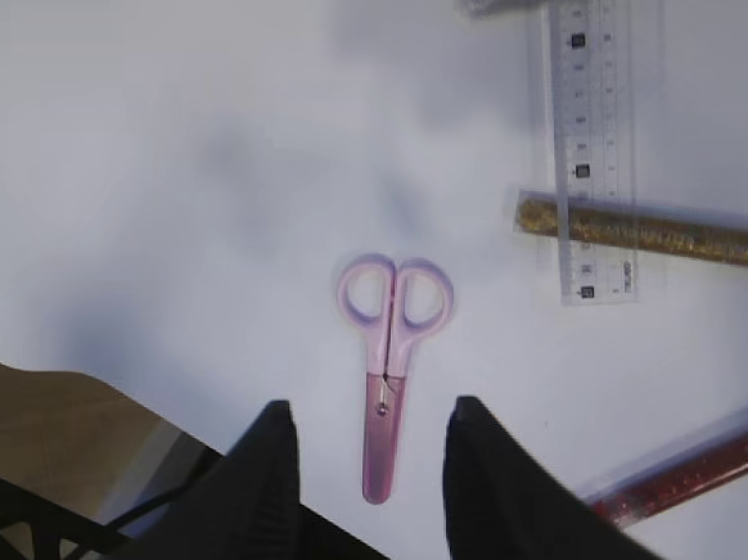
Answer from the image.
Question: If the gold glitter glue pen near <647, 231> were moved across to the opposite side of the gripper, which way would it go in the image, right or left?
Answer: Left

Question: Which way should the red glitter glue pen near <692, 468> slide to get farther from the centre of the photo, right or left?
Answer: Right

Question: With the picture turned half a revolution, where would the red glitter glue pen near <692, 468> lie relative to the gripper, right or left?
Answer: Left

